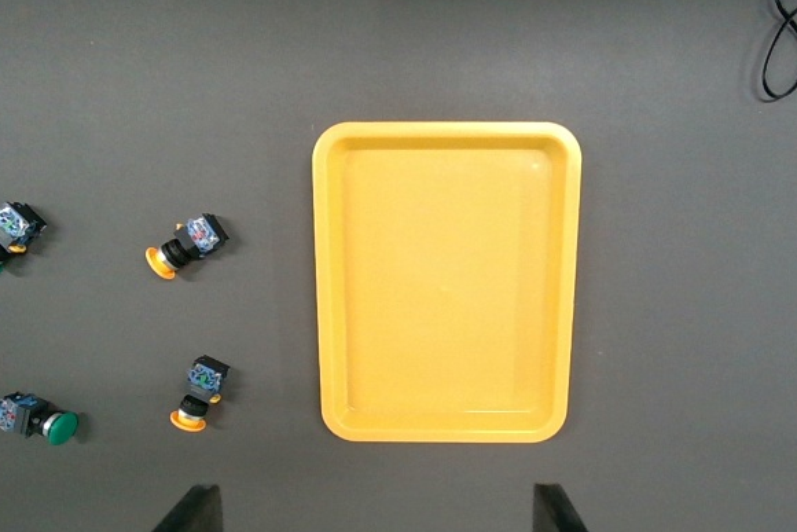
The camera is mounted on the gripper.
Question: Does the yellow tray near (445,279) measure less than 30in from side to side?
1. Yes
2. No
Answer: 1.

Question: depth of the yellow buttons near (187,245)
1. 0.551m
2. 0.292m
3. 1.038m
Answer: 1.

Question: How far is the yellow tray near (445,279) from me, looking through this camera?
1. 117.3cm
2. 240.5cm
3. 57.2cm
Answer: 3.

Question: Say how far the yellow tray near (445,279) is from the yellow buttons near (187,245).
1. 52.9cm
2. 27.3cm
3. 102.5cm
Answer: 2.

